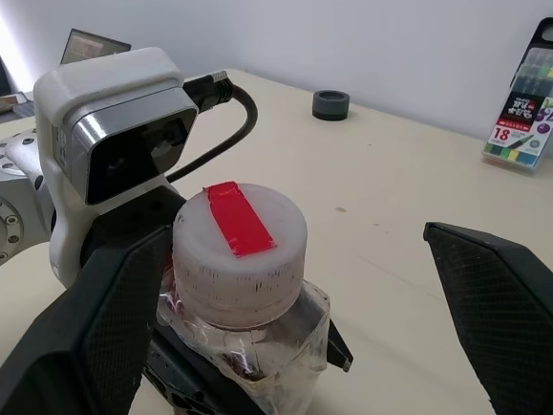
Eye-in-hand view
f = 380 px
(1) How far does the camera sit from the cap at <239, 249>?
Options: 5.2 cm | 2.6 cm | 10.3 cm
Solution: 10.3 cm
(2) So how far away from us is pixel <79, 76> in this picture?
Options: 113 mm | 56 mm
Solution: 113 mm
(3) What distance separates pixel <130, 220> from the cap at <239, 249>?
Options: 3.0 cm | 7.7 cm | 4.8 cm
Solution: 7.7 cm
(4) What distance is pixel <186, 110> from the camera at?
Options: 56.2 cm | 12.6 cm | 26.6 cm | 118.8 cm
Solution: 12.6 cm
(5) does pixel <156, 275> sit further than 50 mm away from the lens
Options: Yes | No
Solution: Yes
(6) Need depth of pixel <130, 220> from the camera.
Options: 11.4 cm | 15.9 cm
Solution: 15.9 cm
